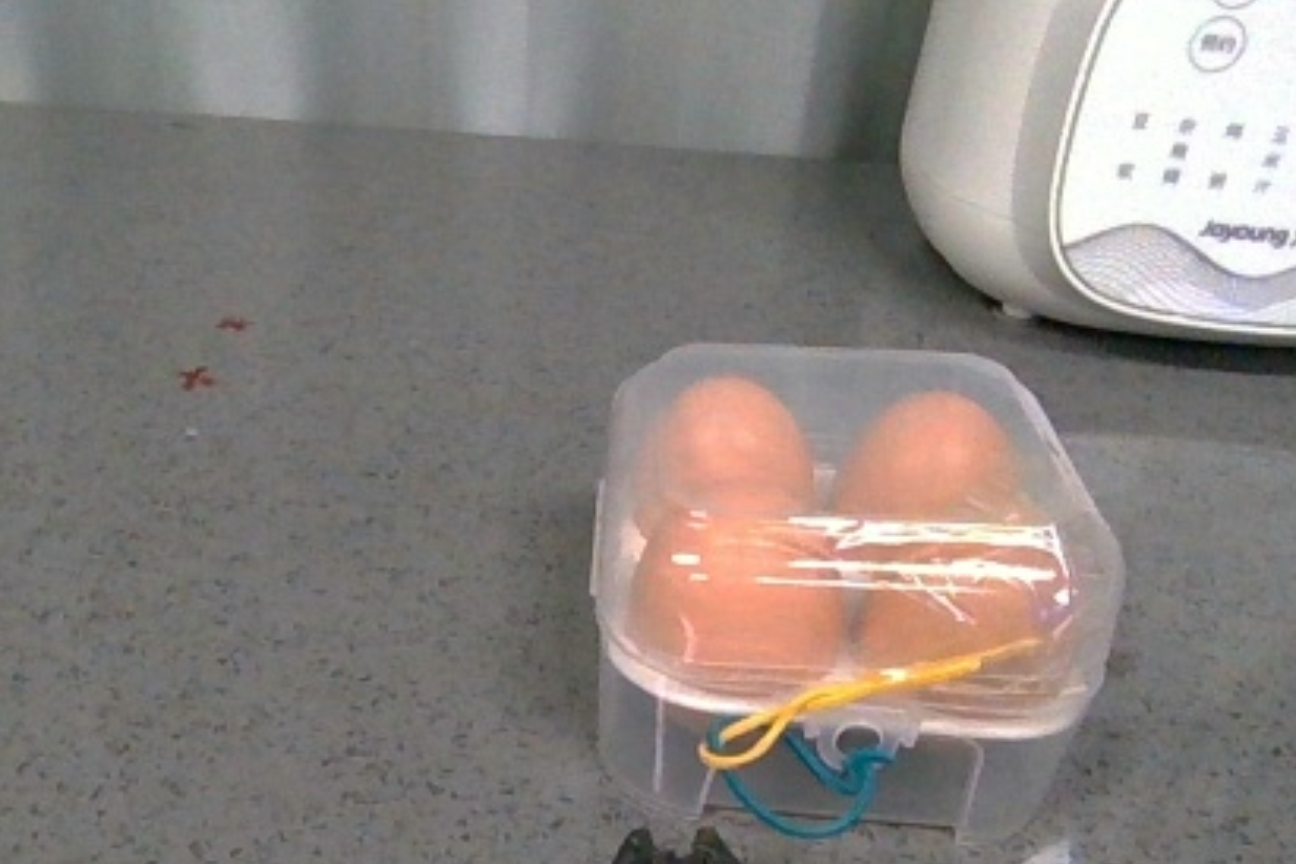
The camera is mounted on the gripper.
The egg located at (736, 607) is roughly 0.041 m across.
